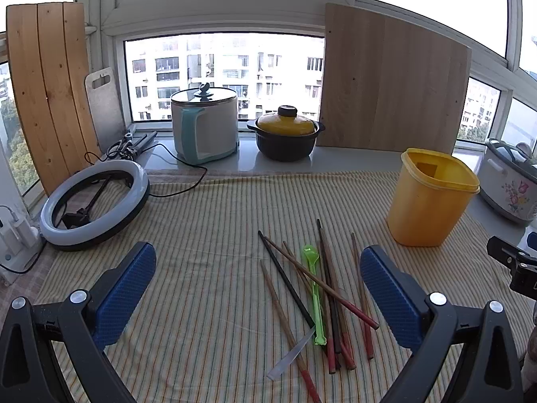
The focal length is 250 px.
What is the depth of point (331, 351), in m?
0.206
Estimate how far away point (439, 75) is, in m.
0.572
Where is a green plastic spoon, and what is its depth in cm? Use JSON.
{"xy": [309, 251], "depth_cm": 35.5}
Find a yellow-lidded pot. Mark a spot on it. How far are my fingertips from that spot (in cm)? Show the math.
Where the fingertips would meet: pixel (255, 239), depth: about 13.1 cm
Yellow-lidded pot: pixel (285, 121), depth: about 58.2 cm
Forward = object depth - fingertip depth = 58.2 - 13.1 = 45.1 cm
Right of the fingertips: about 7.1 cm
Down from the fingertips: about -16.3 cm
Distance = sqrt(forward^2 + right^2 + down^2) = sqrt(45.1^2 + 7.1^2 + (-16.3)^2) = 48.5 cm
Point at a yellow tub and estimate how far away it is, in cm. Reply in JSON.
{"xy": [436, 188], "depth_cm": 28.2}
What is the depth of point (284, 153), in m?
0.593
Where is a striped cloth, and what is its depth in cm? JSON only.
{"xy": [196, 351], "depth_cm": 22.2}
